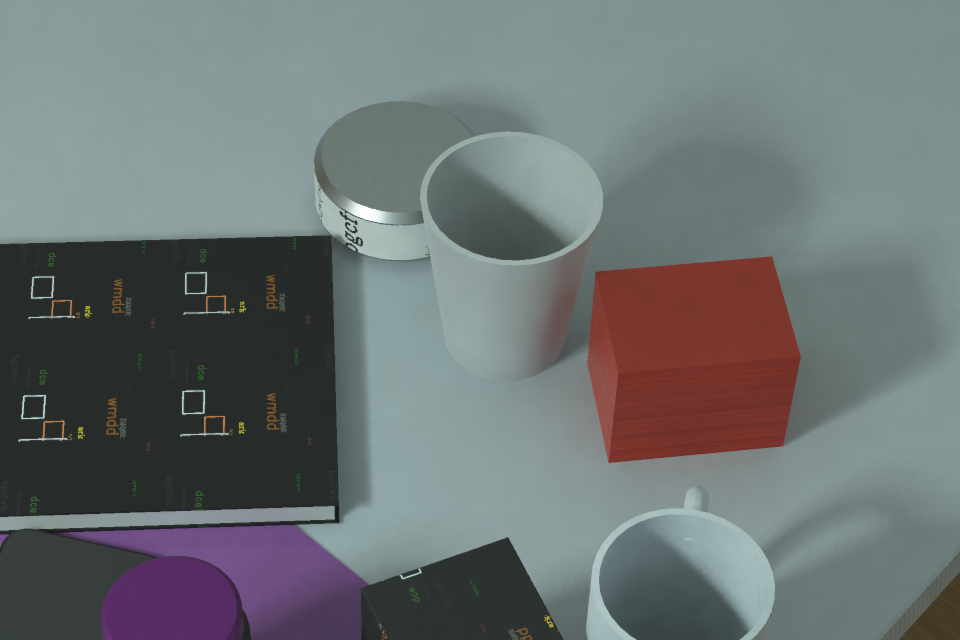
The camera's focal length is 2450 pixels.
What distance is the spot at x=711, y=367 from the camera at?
1.094 m.
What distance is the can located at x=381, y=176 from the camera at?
1.205 m.
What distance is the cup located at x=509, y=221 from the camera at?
1.172 m.
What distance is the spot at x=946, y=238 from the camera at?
1.235 m.
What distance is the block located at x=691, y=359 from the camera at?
1.094 m.
